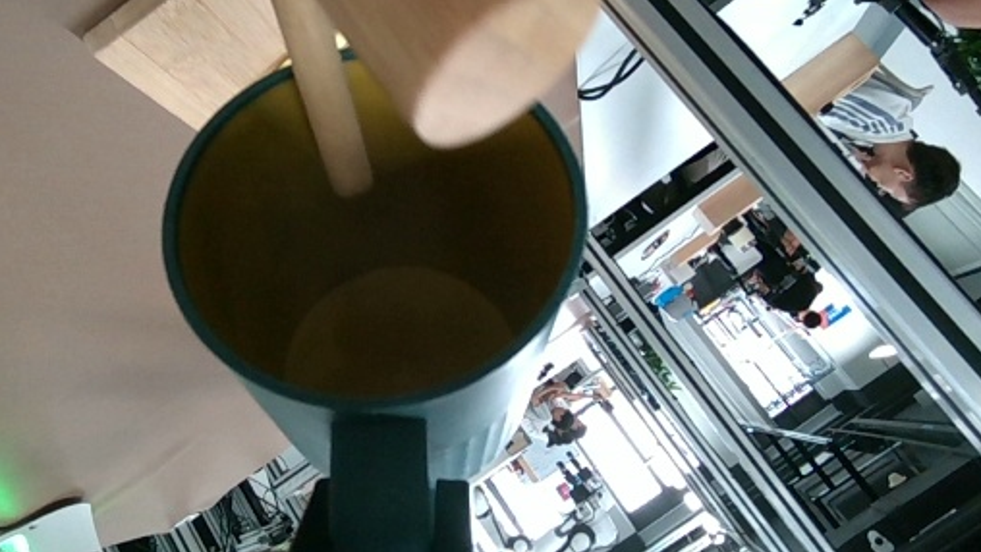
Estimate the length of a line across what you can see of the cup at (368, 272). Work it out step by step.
Actual size ≈ 7.3 cm
Edge pixels: (162, 226), (557, 315)
Apparent size = √((557 − 162)² + (315 − 226)²) = 405 px
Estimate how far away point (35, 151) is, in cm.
47.3
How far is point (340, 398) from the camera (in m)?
0.123
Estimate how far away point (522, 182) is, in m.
0.158
